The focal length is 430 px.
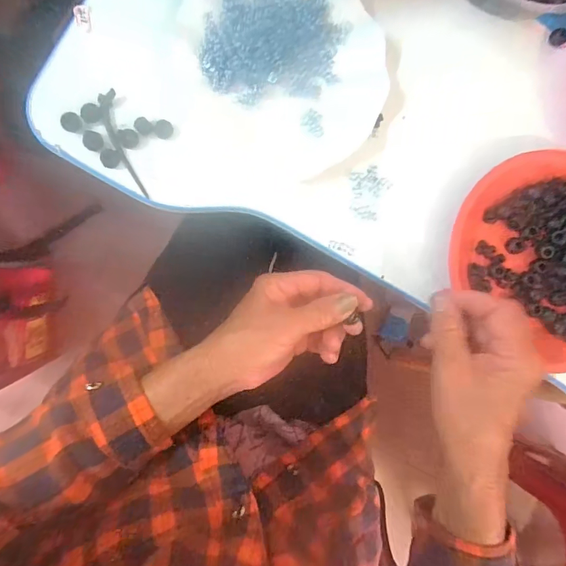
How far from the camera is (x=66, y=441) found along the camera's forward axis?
309mm

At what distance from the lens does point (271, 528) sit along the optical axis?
34.2 cm

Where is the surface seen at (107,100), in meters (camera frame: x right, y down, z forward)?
(-0.149, -0.155, 0.355)

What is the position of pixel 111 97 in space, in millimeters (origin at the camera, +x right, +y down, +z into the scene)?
(-145, -157, 354)

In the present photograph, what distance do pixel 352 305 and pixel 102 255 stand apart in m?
0.83

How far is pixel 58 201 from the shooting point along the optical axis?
3.452ft

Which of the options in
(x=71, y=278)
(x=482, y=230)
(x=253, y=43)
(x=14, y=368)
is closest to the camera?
(x=253, y=43)

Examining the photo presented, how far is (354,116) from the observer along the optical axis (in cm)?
37.7

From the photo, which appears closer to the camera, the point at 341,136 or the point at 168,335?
the point at 341,136

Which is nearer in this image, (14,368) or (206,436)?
(206,436)

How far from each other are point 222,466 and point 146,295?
0.629 feet

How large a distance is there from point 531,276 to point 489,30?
24.5cm

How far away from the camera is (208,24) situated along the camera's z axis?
0.35 m

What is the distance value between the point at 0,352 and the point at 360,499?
616mm

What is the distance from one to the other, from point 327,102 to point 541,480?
2.685 feet

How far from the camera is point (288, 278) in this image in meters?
0.35

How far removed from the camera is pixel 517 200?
0.40 meters

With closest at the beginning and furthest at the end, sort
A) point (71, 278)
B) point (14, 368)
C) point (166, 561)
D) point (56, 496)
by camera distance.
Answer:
point (166, 561) → point (56, 496) → point (14, 368) → point (71, 278)

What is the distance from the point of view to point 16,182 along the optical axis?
0.95m

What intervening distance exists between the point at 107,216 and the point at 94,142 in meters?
0.69

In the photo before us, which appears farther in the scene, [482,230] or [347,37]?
[482,230]

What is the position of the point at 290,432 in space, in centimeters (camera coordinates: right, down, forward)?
(0.7, 14.6, 43.1)

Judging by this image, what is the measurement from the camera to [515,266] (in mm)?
413
